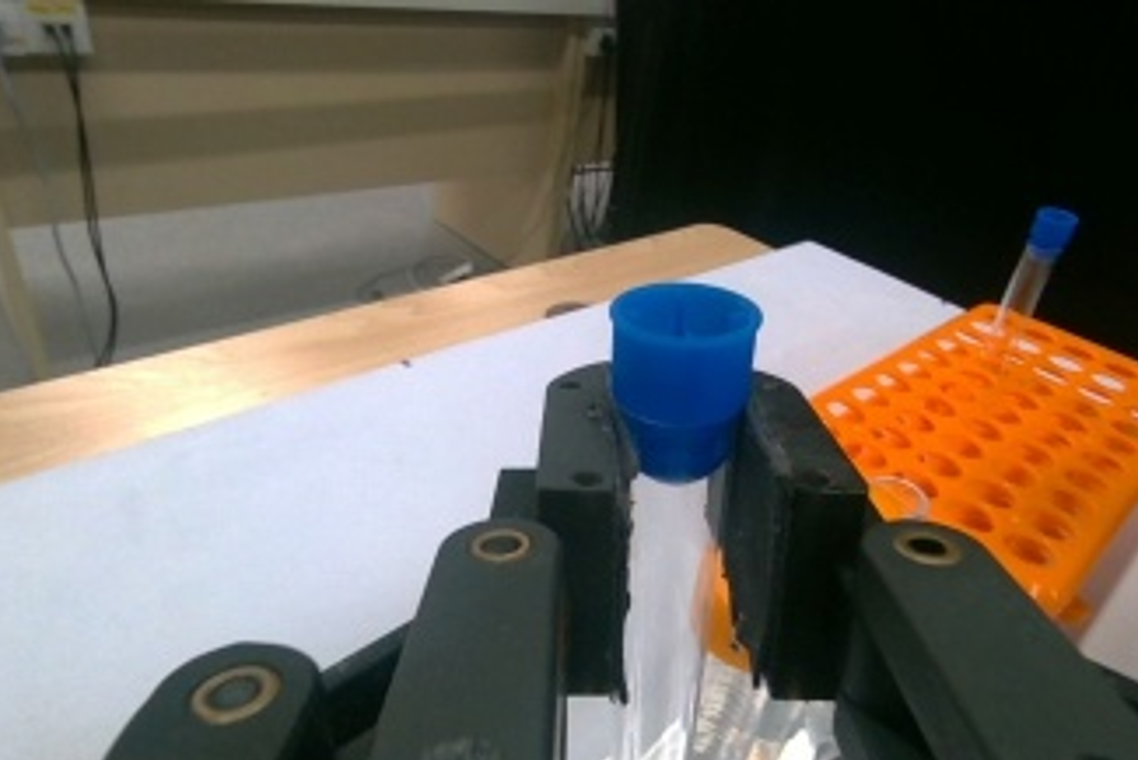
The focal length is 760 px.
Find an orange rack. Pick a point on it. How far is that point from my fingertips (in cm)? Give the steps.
Where the fingertips would meet: at (652, 470), depth ≈ 11.4 cm
Orange rack: at (1024, 422), depth ≈ 34.5 cm
Ahead = object depth - fingertip depth = 34.5 - 11.4 = 23.1 cm
Right of the fingertips ≈ 19.0 cm
Down from the fingertips ≈ -0.7 cm
Distance = sqrt(ahead^2 + right^2 + down^2) = sqrt(23.1^2 + 19.0^2 + (-0.7)^2) = 29.9 cm
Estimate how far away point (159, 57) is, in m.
1.260
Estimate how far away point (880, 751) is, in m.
0.072
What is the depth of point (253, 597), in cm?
26.9
